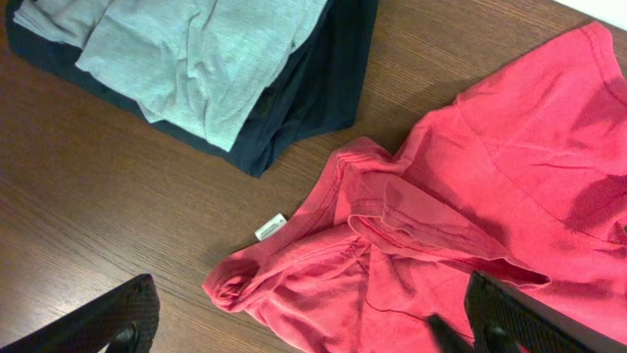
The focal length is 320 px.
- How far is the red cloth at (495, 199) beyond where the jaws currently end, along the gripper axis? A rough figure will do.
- 8 in.
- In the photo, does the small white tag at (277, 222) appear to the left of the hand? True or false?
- True.
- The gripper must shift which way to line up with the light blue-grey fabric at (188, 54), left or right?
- Left.
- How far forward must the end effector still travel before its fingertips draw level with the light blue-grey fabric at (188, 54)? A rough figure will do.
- 7 in.
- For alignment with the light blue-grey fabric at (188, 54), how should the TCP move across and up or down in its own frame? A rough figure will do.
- 4 in left / 2 in up.
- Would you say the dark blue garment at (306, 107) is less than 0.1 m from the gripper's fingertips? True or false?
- False.
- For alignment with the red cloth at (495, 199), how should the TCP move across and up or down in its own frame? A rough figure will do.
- 7 in right / 3 in down.
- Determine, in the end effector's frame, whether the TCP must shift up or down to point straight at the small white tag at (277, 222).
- Down.
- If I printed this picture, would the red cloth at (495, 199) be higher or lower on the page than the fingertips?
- Higher.
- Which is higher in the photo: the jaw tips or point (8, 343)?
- The jaw tips.
